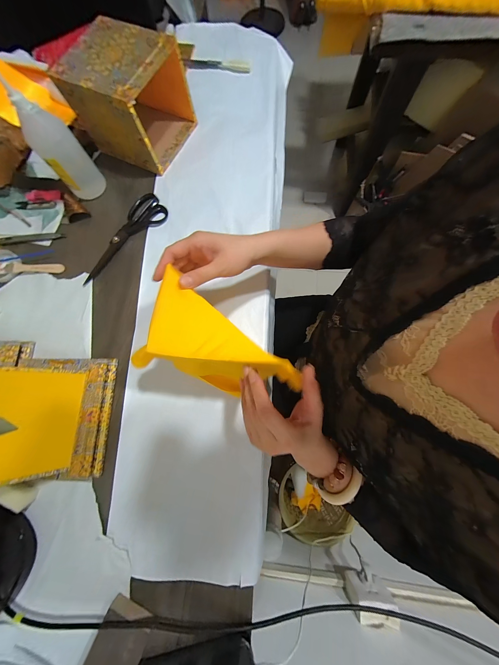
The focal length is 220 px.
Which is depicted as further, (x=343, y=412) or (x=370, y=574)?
(x=370, y=574)

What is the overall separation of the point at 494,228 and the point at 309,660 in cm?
70.9

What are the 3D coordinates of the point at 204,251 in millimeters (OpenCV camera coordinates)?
(-60, -108, 293)

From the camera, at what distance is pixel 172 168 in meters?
0.522

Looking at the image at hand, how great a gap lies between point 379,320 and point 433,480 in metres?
0.150

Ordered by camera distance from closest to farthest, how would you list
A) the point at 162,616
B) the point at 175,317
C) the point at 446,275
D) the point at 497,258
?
1. the point at 497,258
2. the point at 446,275
3. the point at 175,317
4. the point at 162,616

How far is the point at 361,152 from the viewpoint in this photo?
1204mm

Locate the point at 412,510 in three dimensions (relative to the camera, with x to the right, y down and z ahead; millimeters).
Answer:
(161, 177, 218)

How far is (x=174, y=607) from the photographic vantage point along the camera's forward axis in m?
0.338

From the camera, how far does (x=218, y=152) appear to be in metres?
0.541

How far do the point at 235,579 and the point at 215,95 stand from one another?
1.022 m

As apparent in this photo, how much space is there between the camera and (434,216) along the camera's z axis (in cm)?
21.5

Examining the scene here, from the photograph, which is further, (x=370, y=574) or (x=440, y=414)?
(x=370, y=574)

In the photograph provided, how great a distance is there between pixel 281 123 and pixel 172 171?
1.021 ft

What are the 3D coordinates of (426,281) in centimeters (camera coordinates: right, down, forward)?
(16.5, -4.8, 20.5)

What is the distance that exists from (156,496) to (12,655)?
0.270 meters

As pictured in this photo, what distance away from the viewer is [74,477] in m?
0.353

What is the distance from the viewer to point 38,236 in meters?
0.490

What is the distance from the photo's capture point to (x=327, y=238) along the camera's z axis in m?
0.363

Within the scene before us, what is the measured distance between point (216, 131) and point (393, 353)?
0.657m

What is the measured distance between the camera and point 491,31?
1.801 feet

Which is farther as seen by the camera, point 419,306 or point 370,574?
point 370,574

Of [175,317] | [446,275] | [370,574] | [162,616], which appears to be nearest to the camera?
[446,275]
